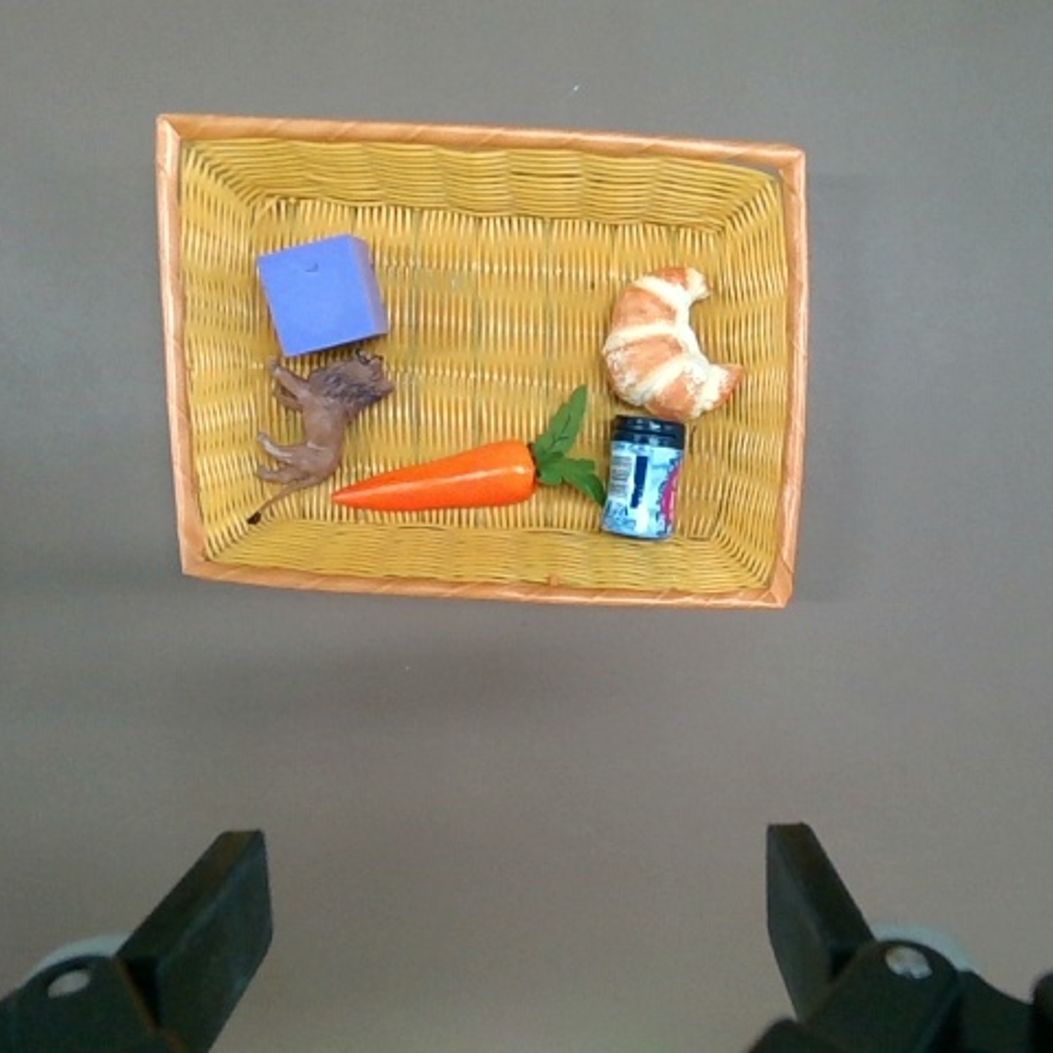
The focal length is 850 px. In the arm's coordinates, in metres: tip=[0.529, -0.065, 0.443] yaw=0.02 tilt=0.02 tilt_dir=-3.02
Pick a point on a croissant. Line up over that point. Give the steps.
Croissant: pixel (663, 374)
Where the gripper would land: (570, 544)
Error right in the picture ≈ 0.061 m
Error up in the picture ≈ 0.113 m
Picture right, in the arm's axes = (cos(yaw), sin(yaw)) = (cos(0.02), sin(0.02)) = (1.000, 0.020)
Picture up, in the arm's axes = (-sin(yaw), cos(yaw)) = (-0.020, 1.000)
Move = error right · picture right + error up · picture up = 0.061 · (1.000, 0.020) + 0.113 · (-0.020, 1.000) = (0.059, 0.114) m
Goal = tip + move = (0.529, -0.065) + (0.059, 0.114) = (0.588, 0.049) m
Distance to move = √(0.059² + 0.114²) = 0.128 m
Lined up before the move (within 0.02 m)? 0.128 ≥ 0.02, so no
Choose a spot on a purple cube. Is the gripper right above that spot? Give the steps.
Purple cube: pixel (321, 284)
Where the gripper would land: (570, 544)
Error right in the picture ≈ -0.152 m
Error up in the picture ≈ 0.169 m
Picture right, in the arm's axes = (cos(yaw), sin(yaw)) = (cos(0.02), sin(0.02)) = (1.000, 0.020)
Picture up, in the arm's axes = (-sin(yaw), cos(yaw)) = (-0.020, 1.000)
Move = error right · picture right + error up · picture up = -0.152 · (1.000, 0.020) + 0.169 · (-0.020, 1.000) = (-0.155, 0.166) m
Goal = tip + move = (0.529, -0.065) + (-0.155, 0.166) = (0.374, 0.101) m
Distance to move = √((-0.155)² + 0.166²) = 0.227 m
Lined up (within 0.02 m)? 0.227 ≥ 0.02, so no
